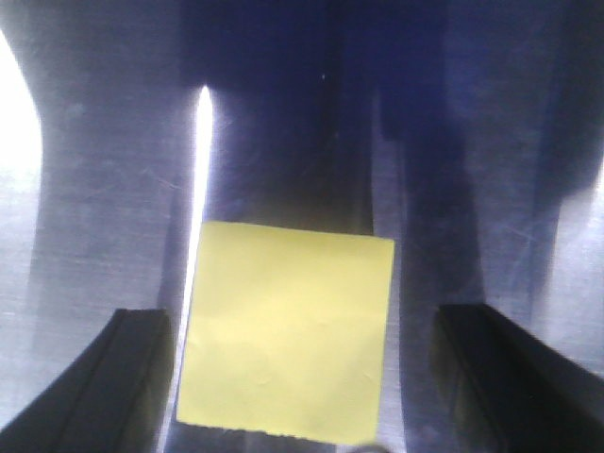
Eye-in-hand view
**is the surface at (244, 423) behind the surface at (538, 310) depth-wise
Return a boolean.**
False

**Please tell me the depth of the bright yellow foam cube at pixel (288, 330) as seen from the camera. In m, please. Don't guess: give "n/a" if it isn't shown.**
0.144 meters.

